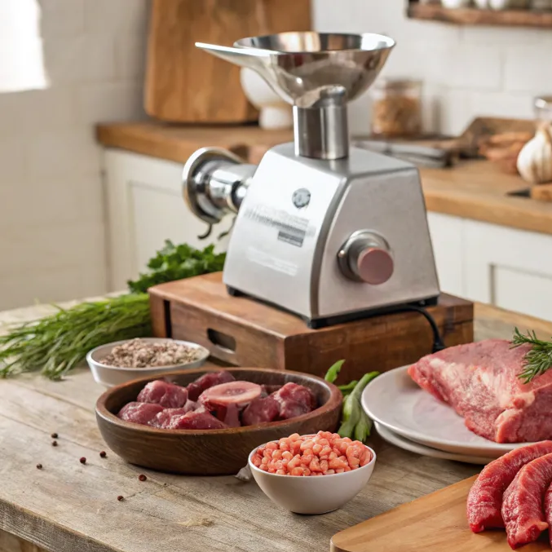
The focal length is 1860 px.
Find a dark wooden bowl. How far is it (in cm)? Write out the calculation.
Position in the image: (209, 441)
Opposite edges: (104, 439), (339, 408)
Apparent span = sqrt((339 - 104)^2 + (439 - 408)^2) = 237 px
Real span ≈ 22.6 cm
Depth = focal length * real span / apparent span = 1860 * 22.6 / 237 = 177.4 cm
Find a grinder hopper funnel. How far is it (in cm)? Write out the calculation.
Position in the image: (314, 80)
Opposite edges: (199, 43), (355, 98)
Apparent span = sqrt((355 - 199)^2 + (98 - 43)^2) = 165 px
Real span ≈ 17.9 cm
Depth = focal length * real span / apparent span = 1860 * 17.9 / 165 = 201.8 cm
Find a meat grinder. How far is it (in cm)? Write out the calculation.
Position in the image: (318, 191)
Opposite edges: (280, 35), (347, 320)
Apparent span = sqrt((347 - 280)^2 + (320 - 35)^2) = 293 px
Real span ≈ 32.0 cm
Depth = focal length * real span / apparent span = 1860 * 32.0 / 293 = 203.1 cm
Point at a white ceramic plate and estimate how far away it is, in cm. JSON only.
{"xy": [453, 433], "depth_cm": 183.3}
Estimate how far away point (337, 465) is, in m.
1.69
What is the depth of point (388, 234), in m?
2.03
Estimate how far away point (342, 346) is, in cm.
201.5
